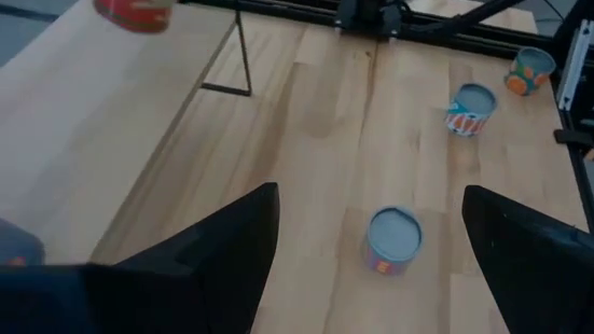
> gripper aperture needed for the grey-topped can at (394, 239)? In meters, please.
Probably around 0.065 m.
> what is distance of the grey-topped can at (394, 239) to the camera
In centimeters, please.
That's 39.4 cm.
